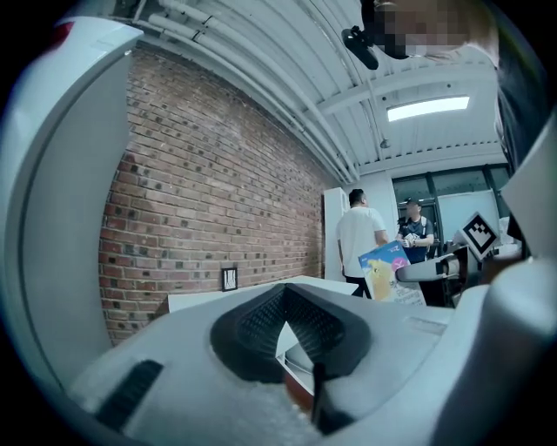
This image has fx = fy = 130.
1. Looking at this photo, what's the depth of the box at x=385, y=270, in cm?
Its depth is about 19.5 cm.
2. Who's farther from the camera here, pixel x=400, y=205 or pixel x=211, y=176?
Pixel x=400, y=205 is further.
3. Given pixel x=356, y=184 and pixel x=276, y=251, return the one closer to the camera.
Should be pixel x=276, y=251.
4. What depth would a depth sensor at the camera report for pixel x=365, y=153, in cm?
The camera is 233.4 cm from pixel x=365, y=153.
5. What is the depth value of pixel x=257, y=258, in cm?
Around 101.4 cm.
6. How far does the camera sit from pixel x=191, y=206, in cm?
Roughly 69.3 cm from the viewpoint.
